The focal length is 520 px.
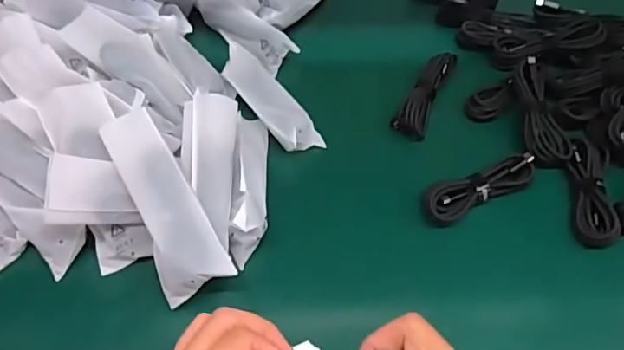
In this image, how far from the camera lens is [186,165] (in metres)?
0.436

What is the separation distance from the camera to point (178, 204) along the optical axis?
0.400 m

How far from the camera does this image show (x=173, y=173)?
0.410 m

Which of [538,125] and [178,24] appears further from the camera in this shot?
[178,24]

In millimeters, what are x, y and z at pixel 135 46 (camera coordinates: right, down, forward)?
(-164, -120, 486)

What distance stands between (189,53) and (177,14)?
6.0 cm

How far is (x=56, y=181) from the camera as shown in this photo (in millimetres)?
393

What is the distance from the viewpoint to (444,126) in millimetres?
535

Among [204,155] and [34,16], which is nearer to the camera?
[204,155]

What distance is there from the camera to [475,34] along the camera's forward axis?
0.577 metres

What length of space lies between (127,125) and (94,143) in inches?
1.31

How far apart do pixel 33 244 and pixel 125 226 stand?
0.079 meters

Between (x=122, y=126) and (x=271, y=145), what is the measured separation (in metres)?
0.143

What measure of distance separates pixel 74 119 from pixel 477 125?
1.258 ft

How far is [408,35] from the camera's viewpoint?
626 millimetres

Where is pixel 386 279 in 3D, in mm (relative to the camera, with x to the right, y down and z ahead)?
(64, 89, 441)

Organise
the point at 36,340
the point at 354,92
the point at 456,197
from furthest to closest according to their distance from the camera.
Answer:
the point at 354,92 → the point at 456,197 → the point at 36,340

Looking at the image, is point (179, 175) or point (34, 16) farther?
point (34, 16)

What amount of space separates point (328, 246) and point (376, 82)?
213mm

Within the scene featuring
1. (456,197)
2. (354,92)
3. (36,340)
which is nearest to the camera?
(36,340)

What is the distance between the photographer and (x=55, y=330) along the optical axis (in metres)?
0.403

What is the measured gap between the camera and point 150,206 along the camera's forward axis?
0.397m

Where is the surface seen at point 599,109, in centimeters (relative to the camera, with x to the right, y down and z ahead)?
(28.5, -6.5, 51.7)
